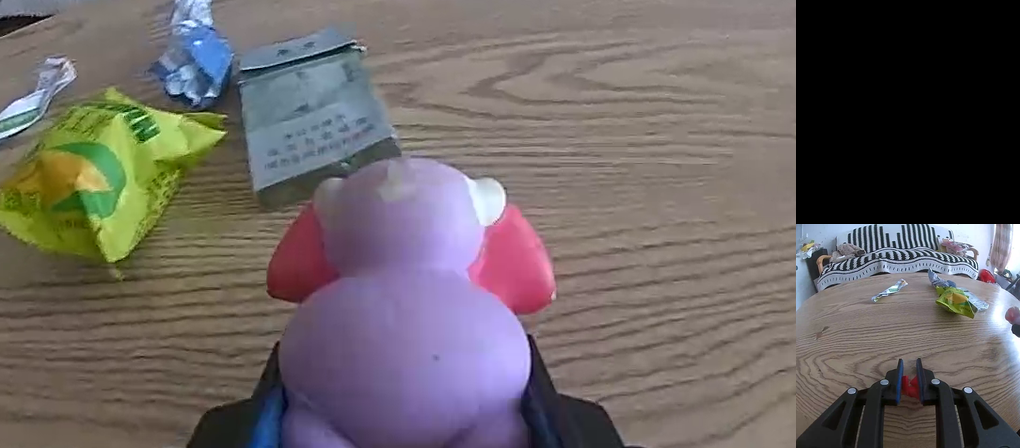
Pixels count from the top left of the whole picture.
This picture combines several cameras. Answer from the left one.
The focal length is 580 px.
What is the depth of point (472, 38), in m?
0.272
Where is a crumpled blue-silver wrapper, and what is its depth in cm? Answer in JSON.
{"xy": [195, 52], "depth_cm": 24.2}
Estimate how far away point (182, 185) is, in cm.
23.1
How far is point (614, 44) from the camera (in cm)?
25.5
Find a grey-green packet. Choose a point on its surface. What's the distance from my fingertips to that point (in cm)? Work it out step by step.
Where the fingertips would meet: at (410, 378), depth ≈ 12.9 cm
Grey-green packet: at (312, 126), depth ≈ 22.3 cm
Forward = object depth − fingertip depth = 22.3 − 12.9 = 9.4 cm
Right of the fingertips ≈ -3.8 cm
Down from the fingertips ≈ -7.2 cm
Total distance = √(forward² + right² + down²) = √(9.4² + (-3.8)² + (-7.2)²) = 12.4 cm
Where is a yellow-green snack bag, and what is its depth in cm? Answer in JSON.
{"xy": [101, 184], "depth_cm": 18.2}
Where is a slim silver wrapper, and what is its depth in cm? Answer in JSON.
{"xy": [12, 119], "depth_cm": 28.8}
